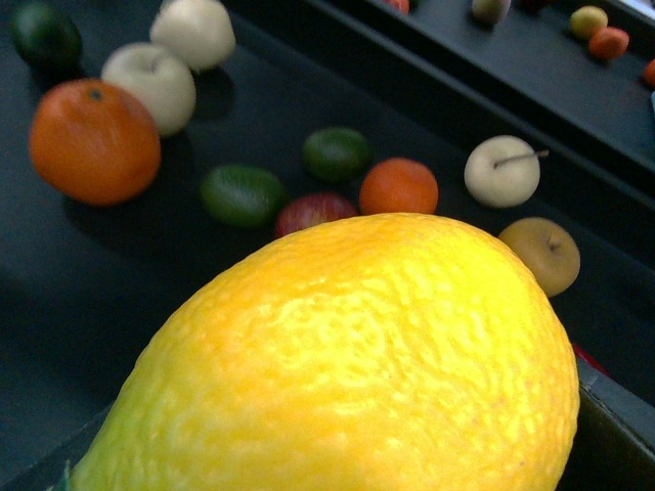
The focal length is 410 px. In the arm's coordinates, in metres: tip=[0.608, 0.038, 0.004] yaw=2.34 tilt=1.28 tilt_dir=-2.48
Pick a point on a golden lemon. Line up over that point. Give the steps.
Golden lemon: pixel (379, 352)
Going straight down, the gripper lands at: (359, 341)
Gap right in the image ≈ -0.014 m (measured in the arm's xy plane; from this camera angle, the point appears right of the landing spot)
Gap up in the image ≈ -0.023 m
Image right, in the arm's axes = (cos(yaw), sin(yaw)) = (cos(2.34), sin(2.34)) = (-0.696, 0.718)
Image up, in the arm's axes = (-sin(yaw), cos(yaw)) = (-0.718, -0.696)
Move = gap right * image right + gap up * image up = -0.014 * (-0.696, 0.718) + (-0.023) * (-0.718, -0.696) = (0.026, 0.006) m
Goal = tip + move = (0.608, 0.038) + (0.026, 0.006) = (0.634, 0.044) m
Distance to move = sqrt(0.026^2 + 0.006^2) = 0.027 m
Lined up before moving (within 0.02 m)? 0.027 >= 0.02, so no
